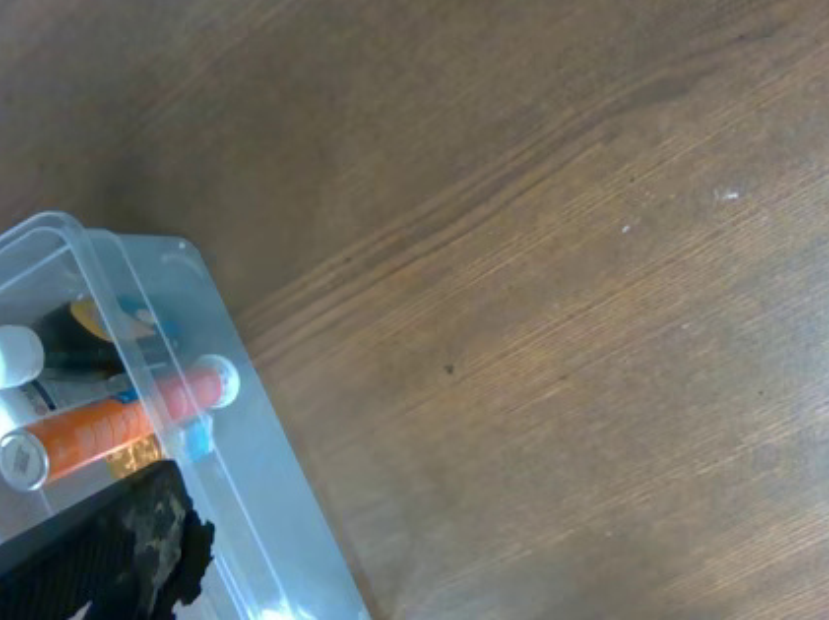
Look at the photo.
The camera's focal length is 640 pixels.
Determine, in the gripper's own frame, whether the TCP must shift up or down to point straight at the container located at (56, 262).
down
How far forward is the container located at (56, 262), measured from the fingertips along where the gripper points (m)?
0.242 m
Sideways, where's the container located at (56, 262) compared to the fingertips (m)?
0.241 m to the left
